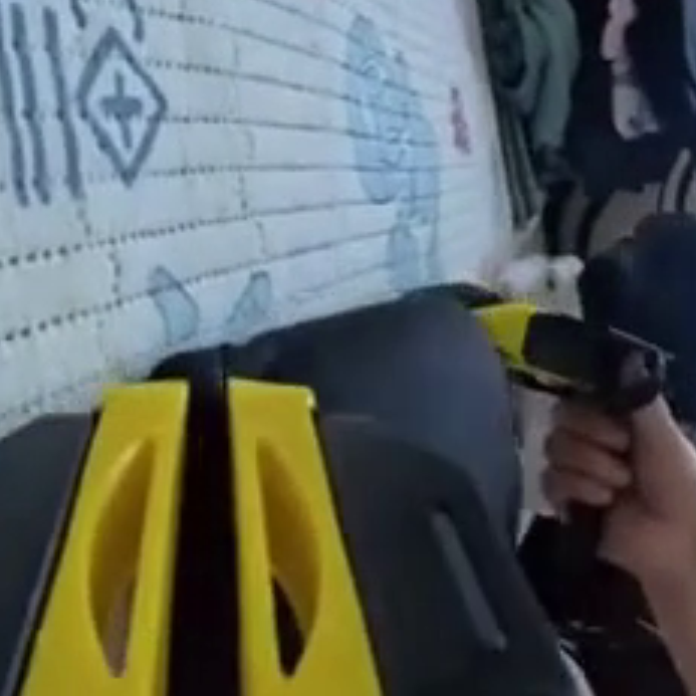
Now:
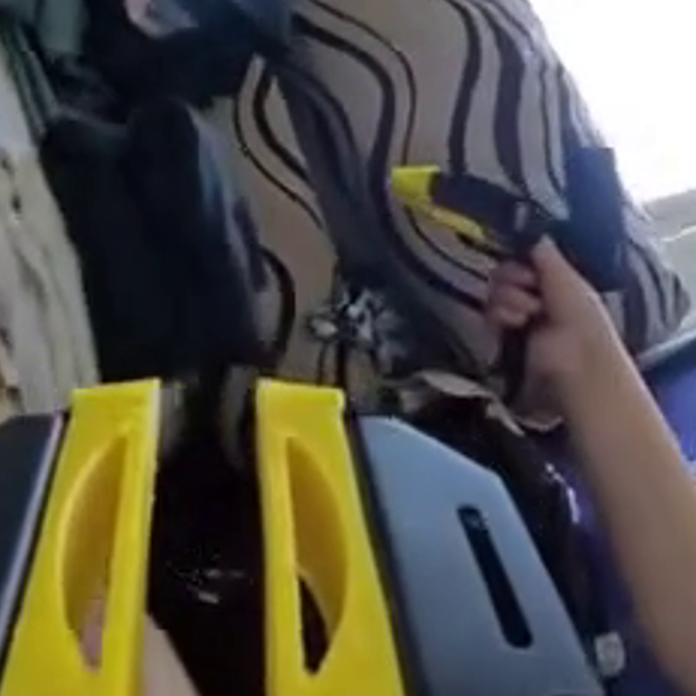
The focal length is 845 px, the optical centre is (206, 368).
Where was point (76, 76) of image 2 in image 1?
[553, 166]
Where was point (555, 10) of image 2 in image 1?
out of view
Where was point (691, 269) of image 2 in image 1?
out of view
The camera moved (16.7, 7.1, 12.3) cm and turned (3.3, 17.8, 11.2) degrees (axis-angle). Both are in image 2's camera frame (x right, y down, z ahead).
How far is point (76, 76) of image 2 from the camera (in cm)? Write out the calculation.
Same point in image 1: (553, 166)
Lens distortion: too large to triangulate
Depth ≈ 74.4 cm
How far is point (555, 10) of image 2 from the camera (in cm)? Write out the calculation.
Same point in image 1: out of view, so can't triangulate
Depth ≈ 141.1 cm
